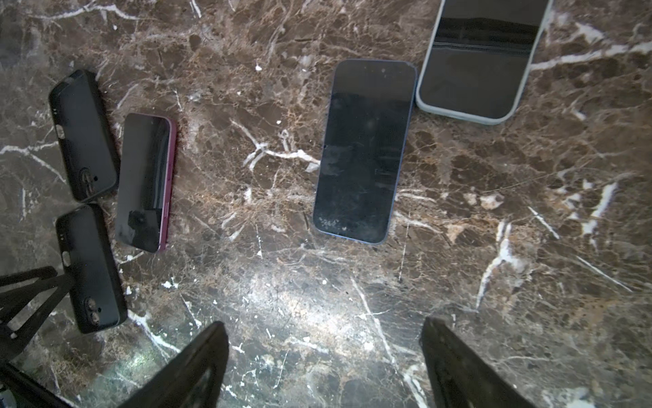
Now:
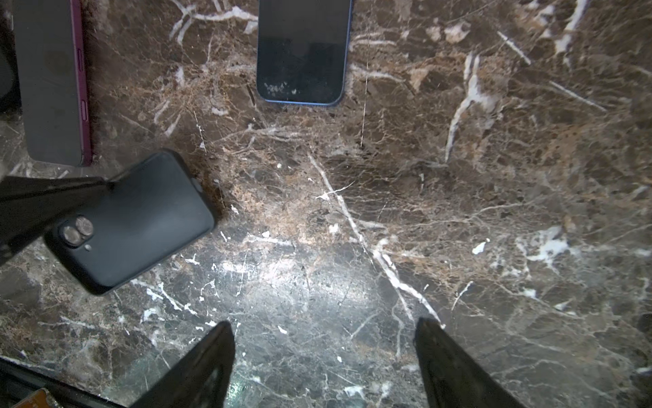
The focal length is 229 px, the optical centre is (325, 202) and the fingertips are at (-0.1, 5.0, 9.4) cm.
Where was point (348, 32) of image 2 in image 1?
[396, 186]
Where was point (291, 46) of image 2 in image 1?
[345, 192]
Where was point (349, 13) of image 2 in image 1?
[398, 171]
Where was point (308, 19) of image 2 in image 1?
[362, 173]
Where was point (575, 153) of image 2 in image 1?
[602, 324]
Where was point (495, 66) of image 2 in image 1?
[525, 235]
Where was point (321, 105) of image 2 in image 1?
[367, 243]
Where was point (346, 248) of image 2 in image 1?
[379, 367]
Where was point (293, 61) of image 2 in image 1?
[346, 204]
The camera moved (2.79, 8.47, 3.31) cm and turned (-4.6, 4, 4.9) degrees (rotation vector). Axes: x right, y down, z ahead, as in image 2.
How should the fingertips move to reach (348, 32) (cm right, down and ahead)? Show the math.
In image 1: (396, 186)
Lens distortion: small
With the camera's turn undone = (396, 186) rotated by (4.6, -4, -4.9) degrees = (377, 163)
Shift in y = 163 - 32 = 131 px
Pixels from centre = 163 - 202 = -39 px
Depth = (focal length × move down - pixels from centre × move ahead) / shift = (229 × 8.47 - (-39) × 3.31) / 131 = (1939.63 - (-129.09)) / 131 = 2068.72 / 131 = 15.8 cm
Right of the camera ≈ 1.6 cm
Down from the camera ≈ -11.0 cm
From the fingertips = (right, down, depth) - fingertips = (1.6, -11.0, 15.8) - (-0.1, 5.0, 9.4) = (1.7, -16.0, 6.4) cm
Would closing now pinch that exact spot? no
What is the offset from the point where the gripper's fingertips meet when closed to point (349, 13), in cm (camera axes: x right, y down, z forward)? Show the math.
In image 1: (398, 171)
Lens distortion: small
With the camera's turn undone = (398, 171) rotated by (4.6, -4, -4.9) degrees = (378, 147)
Shift in y = 147 - 13 = 134 px
Pixels from centre = 147 - 202 = -55 px
Depth = (focal length × move down - pixels from centre × move ahead) / shift = (229 × 8.47 - (-55) × 3.31) / 134 = (1939.63 - (-182.05)) / 134 = 2121.68 / 134 = 15.8 cm
Right of the camera ≈ 1.6 cm
Down from the camera ≈ -12.3 cm
From the fingertips = (right, down, depth) - fingertips = (1.6, -12.3, 15.8) - (-0.1, 5.0, 9.4) = (1.7, -17.3, 6.4) cm
Would closing now pinch that exact spot? no
